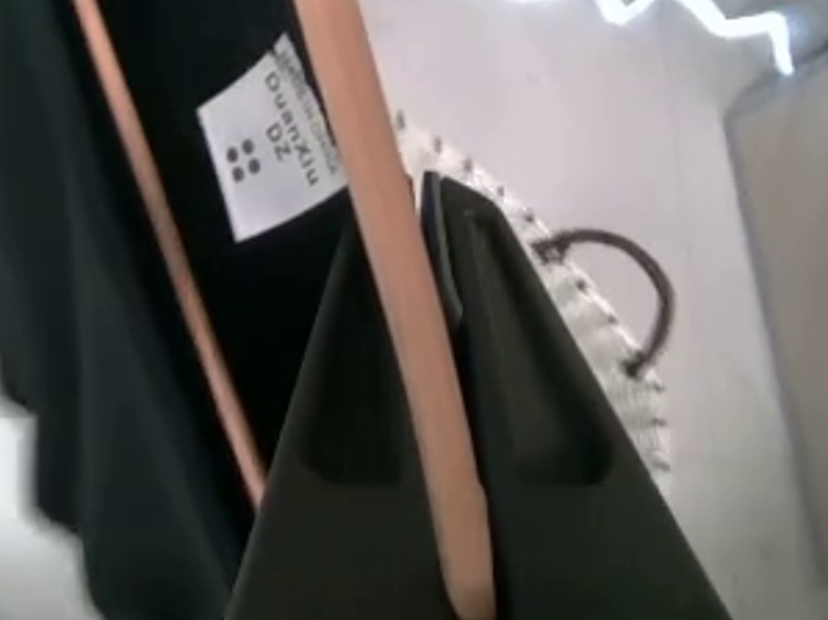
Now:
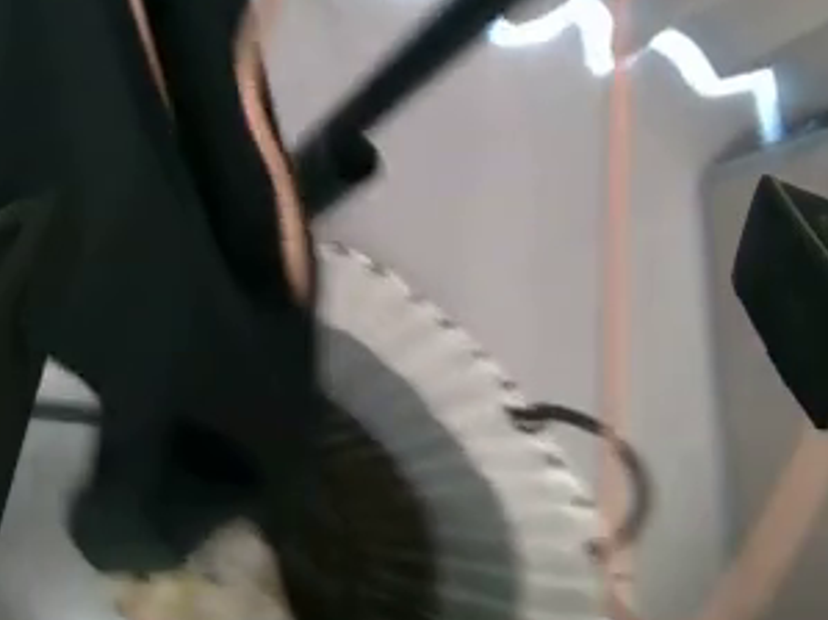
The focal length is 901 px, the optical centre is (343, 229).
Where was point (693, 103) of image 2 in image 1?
[709, 47]
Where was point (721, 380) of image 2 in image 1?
[766, 299]
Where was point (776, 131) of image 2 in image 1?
[791, 64]
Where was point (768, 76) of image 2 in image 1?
[778, 16]
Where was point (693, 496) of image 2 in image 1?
[752, 413]
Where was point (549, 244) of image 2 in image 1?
[581, 180]
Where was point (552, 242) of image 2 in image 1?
[584, 178]
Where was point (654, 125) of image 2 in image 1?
[673, 69]
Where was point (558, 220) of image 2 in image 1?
[587, 157]
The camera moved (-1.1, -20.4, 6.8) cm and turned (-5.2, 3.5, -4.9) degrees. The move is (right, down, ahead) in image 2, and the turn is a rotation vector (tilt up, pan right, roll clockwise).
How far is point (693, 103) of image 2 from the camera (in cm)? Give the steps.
In image 1: (709, 47)
Lens distortion: small
Without the rotation = (709, 47) rotated by (5.2, -3.5, 4.9) degrees = (671, -5)
Disparity in y = -5 − 103 = -108 px
Pixels from centre = -5 − 229 = -234 px
Depth = (focal length × move down − pixels from centre × move ahead) ÷ disparity = (901 × (-20.4) − (-234) × 6.8) ÷ (-108) = (-18380.4 − (-1591.2)) ÷ (-108) = -16789.2 ÷ (-108) = 155.5 cm
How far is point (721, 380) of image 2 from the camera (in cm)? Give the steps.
In image 1: (766, 299)
Lens distortion: small
Without the rotation = (766, 299) rotated by (5.2, -3.5, 4.9) degrees = (695, 249)
Disparity in y = 249 − 380 = -131 px
Pixels from centre = 249 − 229 = 20 px
Depth = (focal length × move down − pixels from centre × move ahead) ÷ disparity = (901 × (-20.4) − 20 × 6.8) ÷ (-131) = (-18380.4 − 136) ÷ (-131) = -18516.4 ÷ (-131) = 141.3 cm
